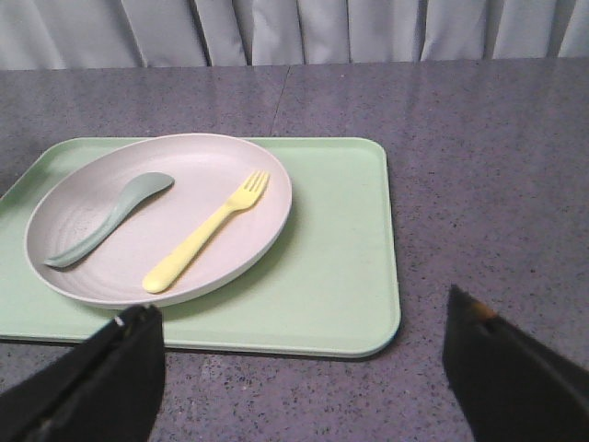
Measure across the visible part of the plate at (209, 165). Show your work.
Real span ≈ 21.7 cm
Edge pixels: (31, 264), (289, 178)
Span in the image = √((289 − 31)² + (264 − 178)²) = 272 px
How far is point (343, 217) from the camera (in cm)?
40.6
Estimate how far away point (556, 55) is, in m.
0.648
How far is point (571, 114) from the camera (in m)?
0.523
